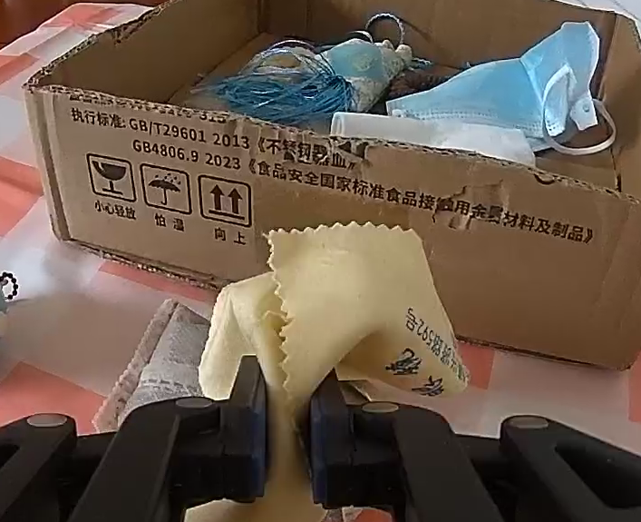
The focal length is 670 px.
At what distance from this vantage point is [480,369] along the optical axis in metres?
0.25

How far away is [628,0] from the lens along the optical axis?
0.61 metres

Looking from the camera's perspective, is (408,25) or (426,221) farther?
(408,25)

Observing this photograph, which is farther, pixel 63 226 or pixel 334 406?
pixel 63 226

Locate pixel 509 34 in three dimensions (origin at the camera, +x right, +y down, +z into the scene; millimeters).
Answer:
(126, -147, 417)

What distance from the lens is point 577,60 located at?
0.925 ft

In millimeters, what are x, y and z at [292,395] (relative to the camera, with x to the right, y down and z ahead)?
(-5, 24, 121)

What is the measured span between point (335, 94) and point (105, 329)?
0.16m

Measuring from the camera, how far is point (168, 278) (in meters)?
0.28

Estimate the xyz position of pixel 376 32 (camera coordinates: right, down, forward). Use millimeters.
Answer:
(39, -155, 442)

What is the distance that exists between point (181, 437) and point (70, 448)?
16 millimetres

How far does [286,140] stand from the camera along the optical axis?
22.4 cm

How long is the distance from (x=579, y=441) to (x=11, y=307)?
238 millimetres

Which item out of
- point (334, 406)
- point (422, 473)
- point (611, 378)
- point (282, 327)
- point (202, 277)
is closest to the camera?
point (422, 473)

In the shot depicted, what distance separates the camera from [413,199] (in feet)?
0.73

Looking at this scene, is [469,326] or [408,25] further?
[408,25]

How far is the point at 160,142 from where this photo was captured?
238 millimetres

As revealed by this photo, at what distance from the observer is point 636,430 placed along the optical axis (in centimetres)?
22.8

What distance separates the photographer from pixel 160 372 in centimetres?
22.2

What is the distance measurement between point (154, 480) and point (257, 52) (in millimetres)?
393

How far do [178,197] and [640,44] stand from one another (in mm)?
271

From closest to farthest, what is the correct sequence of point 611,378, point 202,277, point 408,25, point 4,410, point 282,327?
1. point 282,327
2. point 4,410
3. point 611,378
4. point 202,277
5. point 408,25

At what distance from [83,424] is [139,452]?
0.497 ft
